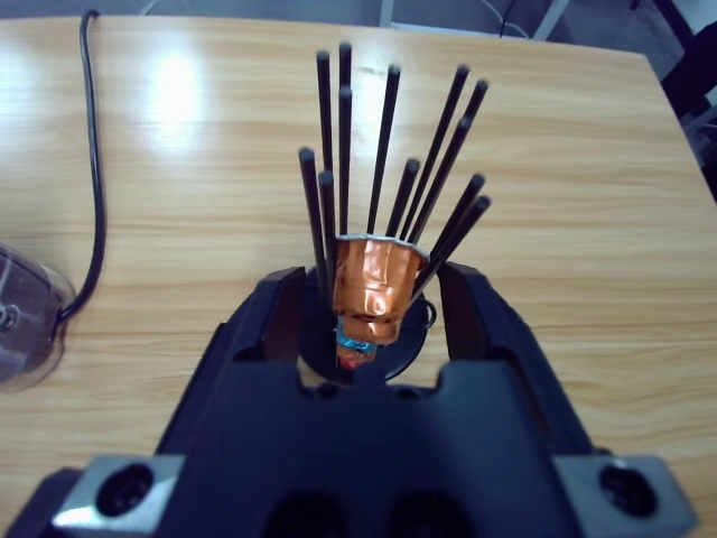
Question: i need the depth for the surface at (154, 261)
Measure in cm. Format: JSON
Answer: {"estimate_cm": 27.1}

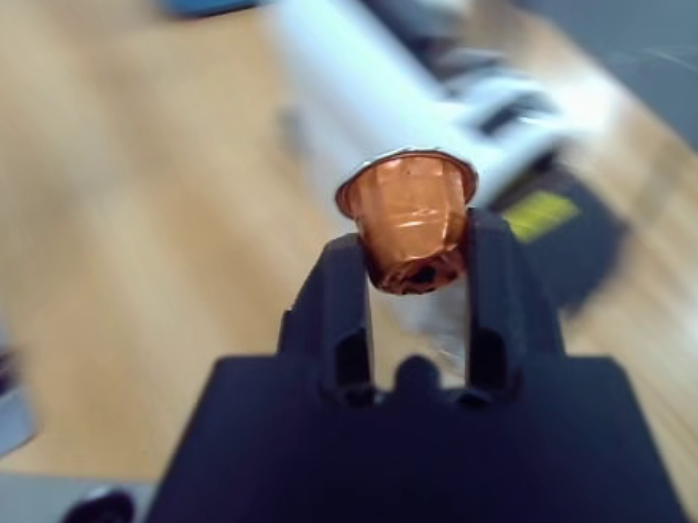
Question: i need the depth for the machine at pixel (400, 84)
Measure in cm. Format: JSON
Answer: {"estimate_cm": 24.6}

